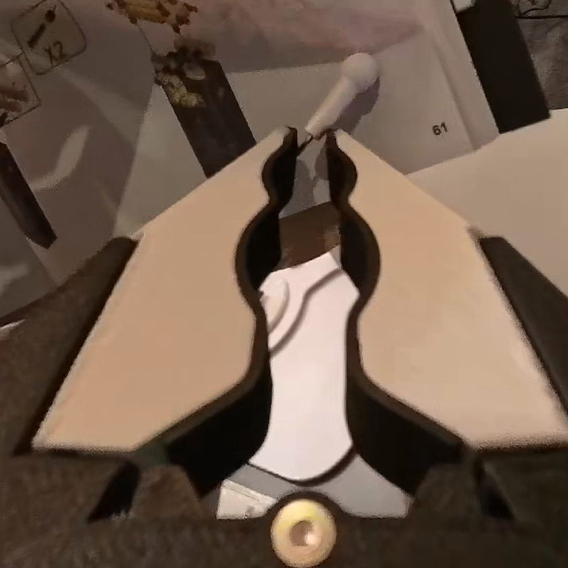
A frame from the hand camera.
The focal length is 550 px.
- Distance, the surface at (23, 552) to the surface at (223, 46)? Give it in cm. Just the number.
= 13.2
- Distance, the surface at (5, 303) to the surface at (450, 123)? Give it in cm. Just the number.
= 18.7
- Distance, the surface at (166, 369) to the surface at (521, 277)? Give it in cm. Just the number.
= 5.6
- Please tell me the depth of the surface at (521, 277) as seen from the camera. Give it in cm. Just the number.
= 8.7
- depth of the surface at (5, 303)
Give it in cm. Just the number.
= 23.3
